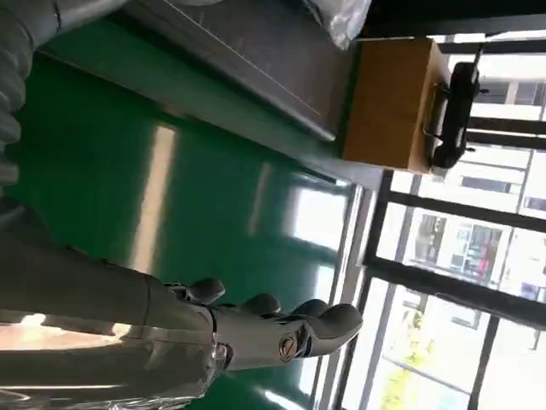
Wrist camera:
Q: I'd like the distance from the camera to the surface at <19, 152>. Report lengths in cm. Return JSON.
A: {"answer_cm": 23.8}
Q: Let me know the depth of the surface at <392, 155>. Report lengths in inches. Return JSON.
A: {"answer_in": 23.8}
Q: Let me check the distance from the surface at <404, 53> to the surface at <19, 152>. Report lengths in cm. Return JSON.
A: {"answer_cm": 55.0}
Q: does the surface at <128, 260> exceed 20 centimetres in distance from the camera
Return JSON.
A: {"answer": true}
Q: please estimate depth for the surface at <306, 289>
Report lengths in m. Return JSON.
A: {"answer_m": 0.694}
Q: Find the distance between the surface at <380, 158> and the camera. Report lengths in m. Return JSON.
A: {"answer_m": 0.612}
